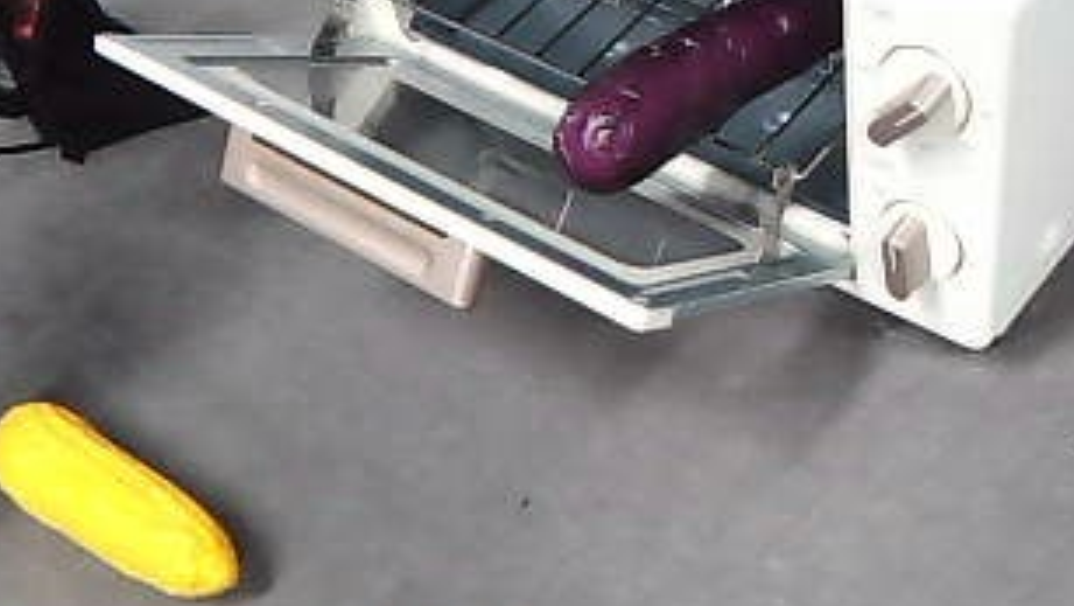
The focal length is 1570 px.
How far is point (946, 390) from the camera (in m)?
0.668
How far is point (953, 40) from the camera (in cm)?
52.9
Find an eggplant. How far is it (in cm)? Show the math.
Location: (669, 92)
Edge pixels: (673, 33), (729, 118)
Size in pixels = sqrt((729 - 673)^2 + (118 - 33)^2) = 102 px
Actual size: about 3.7 cm
Distance = focal length * actual size / size in pixels = 1570 * 3.7 / 102 = 57.0 cm
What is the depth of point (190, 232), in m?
0.766
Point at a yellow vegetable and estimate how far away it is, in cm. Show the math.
Location: (50, 460)
Edge pixels: (85, 545), (144, 462)
Size in pixels = sqrt((144 - 85)^2 + (545 - 462)^2) = 102 px
Actual size: about 4.0 cm
Distance = focal length * actual size / size in pixels = 1570 * 4.0 / 102 = 61.6 cm
